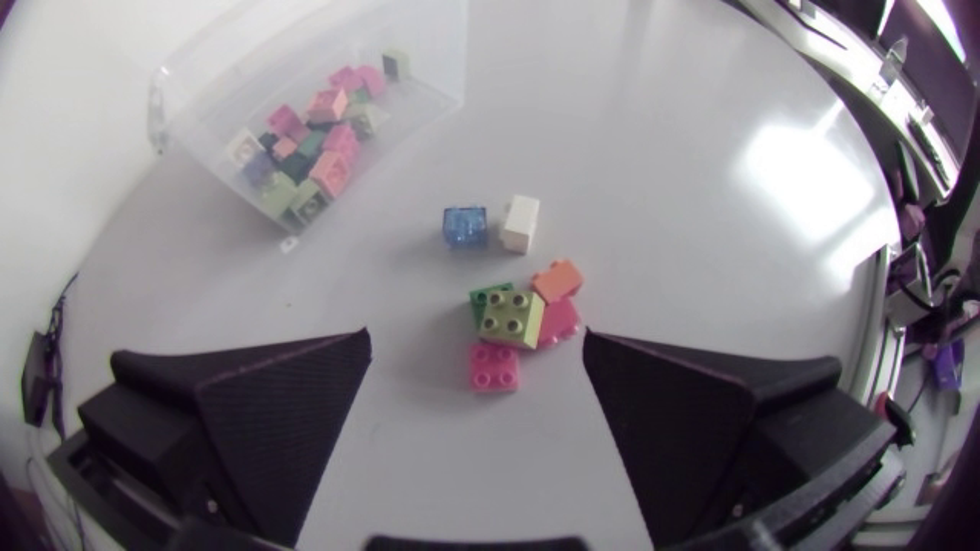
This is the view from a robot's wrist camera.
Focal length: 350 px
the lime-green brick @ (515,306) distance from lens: 20 centimeters
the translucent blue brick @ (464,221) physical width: 3 centimeters
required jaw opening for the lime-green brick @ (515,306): 4 centimeters
